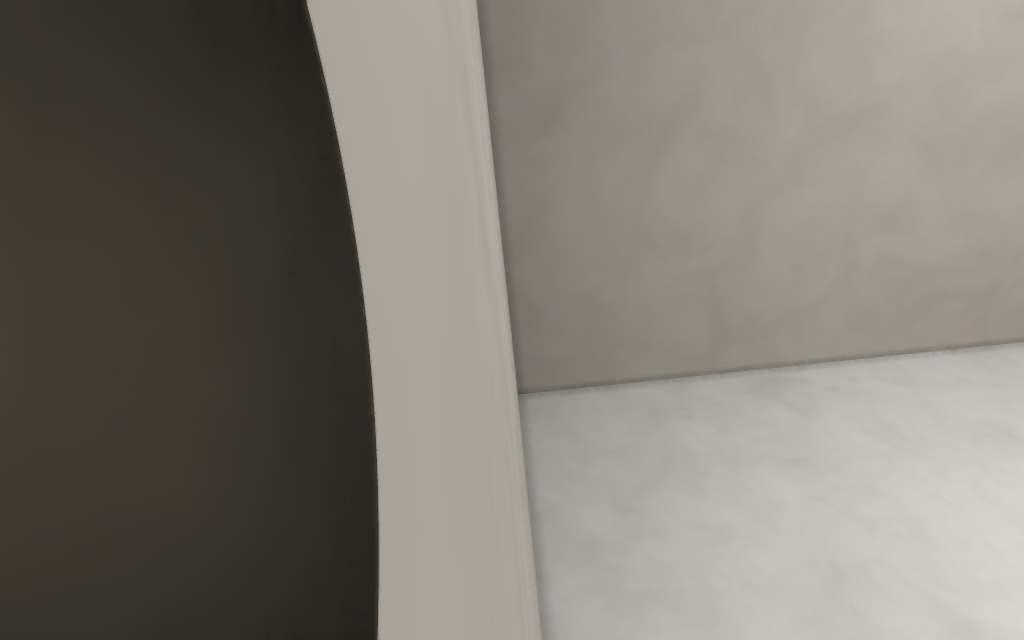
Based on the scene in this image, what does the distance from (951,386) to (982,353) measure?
387 mm

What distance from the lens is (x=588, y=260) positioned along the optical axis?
221.1 cm

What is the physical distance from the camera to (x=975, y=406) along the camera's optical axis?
209.2cm

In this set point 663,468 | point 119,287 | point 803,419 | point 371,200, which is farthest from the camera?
point 803,419

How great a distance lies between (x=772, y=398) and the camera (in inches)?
89.07

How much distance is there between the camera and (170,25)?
0.481ft

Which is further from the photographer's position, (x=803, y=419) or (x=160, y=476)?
(x=803, y=419)

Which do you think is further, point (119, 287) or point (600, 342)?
point (600, 342)

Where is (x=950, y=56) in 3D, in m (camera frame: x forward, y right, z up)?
(1.941, 1.603, 0.963)

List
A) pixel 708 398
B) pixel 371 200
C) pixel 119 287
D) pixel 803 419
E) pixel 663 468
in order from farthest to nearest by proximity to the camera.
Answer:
pixel 708 398 > pixel 803 419 > pixel 663 468 > pixel 119 287 > pixel 371 200

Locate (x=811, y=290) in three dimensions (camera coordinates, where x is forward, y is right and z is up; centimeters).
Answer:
(231.5, 130.5, 12.9)

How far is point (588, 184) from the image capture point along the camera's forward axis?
2.08 m

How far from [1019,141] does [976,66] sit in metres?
0.38

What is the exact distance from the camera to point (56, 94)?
4.15 inches

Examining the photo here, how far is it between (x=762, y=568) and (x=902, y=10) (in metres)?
1.95

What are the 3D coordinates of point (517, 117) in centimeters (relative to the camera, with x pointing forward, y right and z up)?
(196.3, 2.0, 74.8)

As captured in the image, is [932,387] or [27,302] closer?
[27,302]

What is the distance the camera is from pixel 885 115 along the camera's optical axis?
6.623 feet

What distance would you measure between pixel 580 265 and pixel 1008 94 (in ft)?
5.65

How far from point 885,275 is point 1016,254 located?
0.56m

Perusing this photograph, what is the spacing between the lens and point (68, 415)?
0.10 metres

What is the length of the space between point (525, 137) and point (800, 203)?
1147 mm

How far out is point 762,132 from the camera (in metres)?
2.02
